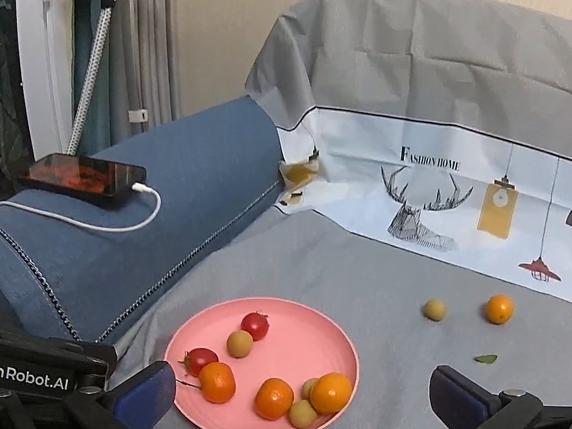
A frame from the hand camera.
Q: Based on the image, is the orange at (275,397) less than 0.01 m across?
A) No
B) Yes
A: A)
Q: Which vertical direction in the frame gets the orange at (275,397) over to the red fruit at (253,323)?
A) up
B) down
A: A)
Q: Considering only the image's vertical axis, to reach the red fruit at (253,323), which way does the green fruit at (302,414) need to move?
A) up
B) down
A: A)
Q: what's the camera-frame offset from the pink plate at (305,345) to the orange at (275,397) (left/right, up/down, forward/back)?
A) left 0.03 m, up 0.03 m and back 0.09 m
B) right 0.03 m, up 0.03 m and back 0.09 m
C) left 0.03 m, down 0.03 m and back 0.09 m
D) right 0.03 m, down 0.03 m and back 0.09 m
A: C)
